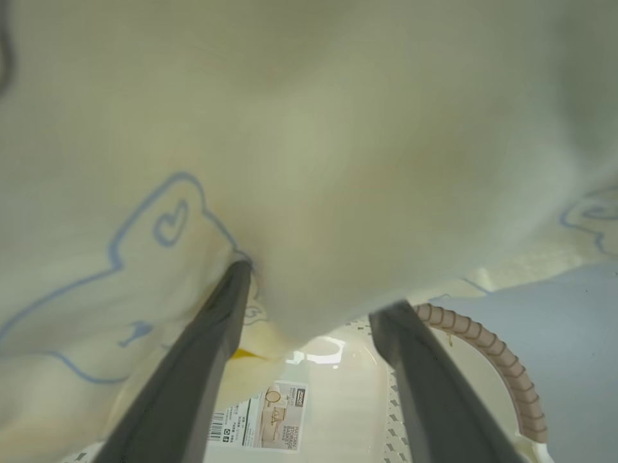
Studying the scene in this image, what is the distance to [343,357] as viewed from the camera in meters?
0.232

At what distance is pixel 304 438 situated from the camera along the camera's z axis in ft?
0.731

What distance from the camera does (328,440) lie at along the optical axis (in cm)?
22.4

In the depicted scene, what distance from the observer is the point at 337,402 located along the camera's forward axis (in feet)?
0.752
